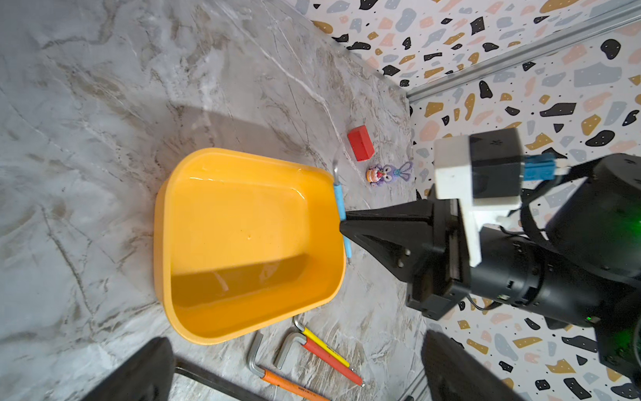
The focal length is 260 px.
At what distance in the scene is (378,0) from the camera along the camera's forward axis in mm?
467

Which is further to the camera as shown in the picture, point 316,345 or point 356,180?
point 356,180

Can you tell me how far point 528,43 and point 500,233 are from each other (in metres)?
0.65

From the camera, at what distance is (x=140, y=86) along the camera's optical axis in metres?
0.24

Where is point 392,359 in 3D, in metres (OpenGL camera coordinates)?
(0.155, -0.326, -0.589)

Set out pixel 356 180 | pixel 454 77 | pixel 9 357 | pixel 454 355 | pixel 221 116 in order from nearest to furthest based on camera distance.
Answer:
pixel 454 355
pixel 9 357
pixel 221 116
pixel 356 180
pixel 454 77

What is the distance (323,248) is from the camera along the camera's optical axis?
0.39 metres

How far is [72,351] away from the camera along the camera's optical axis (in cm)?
19.0

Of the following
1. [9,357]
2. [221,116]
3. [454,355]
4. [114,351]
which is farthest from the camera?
[221,116]

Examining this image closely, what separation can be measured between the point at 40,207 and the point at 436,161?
289mm

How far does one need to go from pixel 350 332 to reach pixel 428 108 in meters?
0.64

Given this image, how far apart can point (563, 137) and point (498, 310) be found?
16.41 inches

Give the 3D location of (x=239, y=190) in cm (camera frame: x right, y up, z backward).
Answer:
(-10.1, 1.1, -31.4)

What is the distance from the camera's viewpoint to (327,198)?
0.37m

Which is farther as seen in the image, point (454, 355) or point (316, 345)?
point (316, 345)

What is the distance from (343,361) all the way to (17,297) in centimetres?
41.7

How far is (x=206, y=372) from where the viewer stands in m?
0.27

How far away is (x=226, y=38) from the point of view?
321 mm

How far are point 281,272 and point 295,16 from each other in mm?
385

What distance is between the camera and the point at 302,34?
435 millimetres

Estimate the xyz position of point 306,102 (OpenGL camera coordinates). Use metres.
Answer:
(-0.026, 0.150, -0.430)

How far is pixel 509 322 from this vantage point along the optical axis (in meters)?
0.71

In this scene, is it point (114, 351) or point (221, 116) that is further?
point (221, 116)
